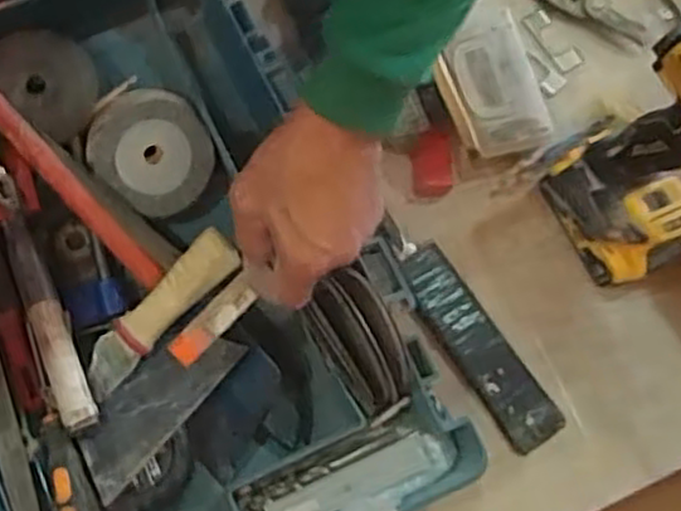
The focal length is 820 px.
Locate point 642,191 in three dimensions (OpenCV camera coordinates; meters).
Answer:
(0.224, -0.048, 0.647)

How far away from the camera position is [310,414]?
2.144ft

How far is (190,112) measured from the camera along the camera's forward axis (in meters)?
0.676

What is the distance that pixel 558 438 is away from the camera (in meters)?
0.682

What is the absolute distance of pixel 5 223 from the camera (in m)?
0.617

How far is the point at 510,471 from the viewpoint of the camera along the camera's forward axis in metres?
0.674

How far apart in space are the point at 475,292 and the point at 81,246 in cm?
32.6

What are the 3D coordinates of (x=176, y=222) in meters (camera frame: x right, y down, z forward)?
(-0.132, -0.027, 0.648)

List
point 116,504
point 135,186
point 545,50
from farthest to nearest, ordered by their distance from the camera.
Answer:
point 545,50
point 135,186
point 116,504

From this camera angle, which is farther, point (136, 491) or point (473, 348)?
point (473, 348)

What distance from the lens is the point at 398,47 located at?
0.429m

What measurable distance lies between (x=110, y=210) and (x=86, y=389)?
14.0 cm

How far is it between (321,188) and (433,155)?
0.810 feet

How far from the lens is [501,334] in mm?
685

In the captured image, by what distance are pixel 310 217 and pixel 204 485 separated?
267mm

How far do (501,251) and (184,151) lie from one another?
0.281m

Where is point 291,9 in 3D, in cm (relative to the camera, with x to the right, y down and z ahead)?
(-4.4, -21.6, 71.1)

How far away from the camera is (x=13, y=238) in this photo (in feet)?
2.016

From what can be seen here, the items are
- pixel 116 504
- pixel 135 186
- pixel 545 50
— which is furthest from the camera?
pixel 545 50

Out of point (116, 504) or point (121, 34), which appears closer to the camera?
point (116, 504)

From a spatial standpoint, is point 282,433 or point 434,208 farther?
point 434,208

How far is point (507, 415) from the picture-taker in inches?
26.25

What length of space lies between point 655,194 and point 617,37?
0.185m
